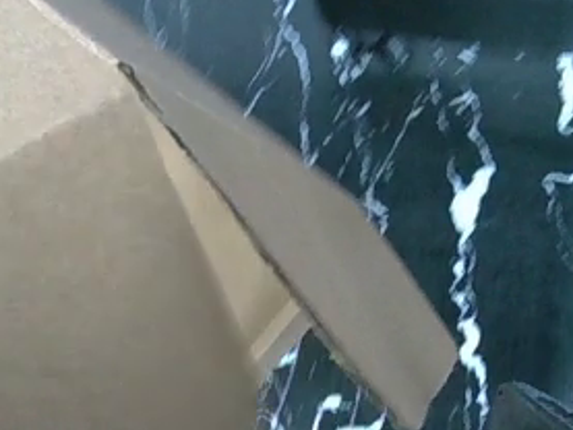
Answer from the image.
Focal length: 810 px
**Judge whether the point at <536, 89> lies more than 20 cm away from the camera. Yes or no?**
Yes.

**Depth reading at the point at <309, 145>?**
I'd say 34.4 cm.

**How far into the scene is the point at <571, 129>, counting from the camera?**
That's 32.8 cm.

**Under 74 cm from the camera, the point at <458, 118>? Yes or no?**
Yes.

**The point at <311, 21> is how far from the camera?**
About 35.5 cm.

**Say the depth of the point at <483, 96>.**
Its depth is about 33.6 cm.

